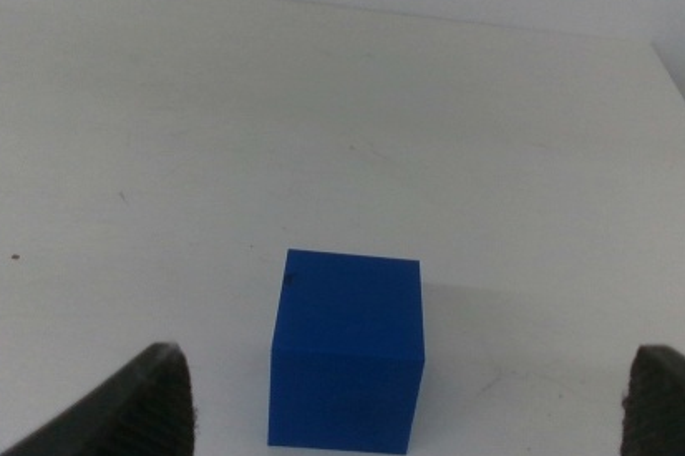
(1) Please estimate how far the blue cube lies ahead of the gripper tips along its pointing axis. No need to be exact. Write numbers in words.
Solution: Four inches.
(2) Is the blue cube on the left or right of the gripper as seen in the photo?
Solution: Left.
